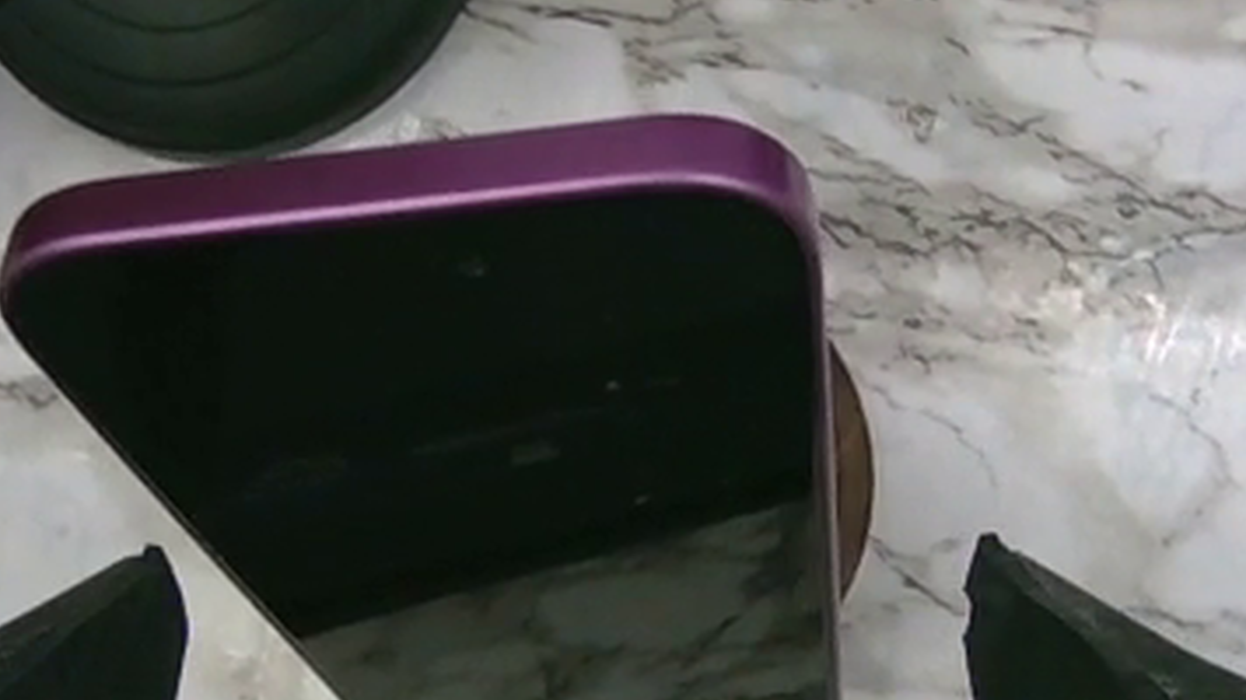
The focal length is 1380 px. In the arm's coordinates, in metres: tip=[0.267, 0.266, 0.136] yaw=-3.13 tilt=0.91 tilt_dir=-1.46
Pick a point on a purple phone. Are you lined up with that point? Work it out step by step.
Purple phone: at (481, 400)
Spot straight below the gripper: (586, 581)
Offset right in the picture ~ -0.005 m
Offset up in the picture ~ 0.020 m
Picture right, in the arm's axes = (cos(yaw), sin(yaw)) = (cos(-3.13), sin(-3.13)) = (-1.000, -0.012)
Picture up, in the arm's axes = (-sin(yaw), cos(yaw)) = (0.012, -1.000)
Move = offset right * picture right + offset up * picture up = -0.005 * (-1.000, -0.012) + 0.020 * (0.012, -1.000) = (0.005, -0.020) m
New position = tip + move = (0.267, 0.266) + (0.005, -0.020) = (0.272, 0.246) m
Distance to move = sqrt(0.005**2 + (-0.020)**2) = 0.021 m
Lined up (within 0.02 m)? 0.021 >= 0.02, so no
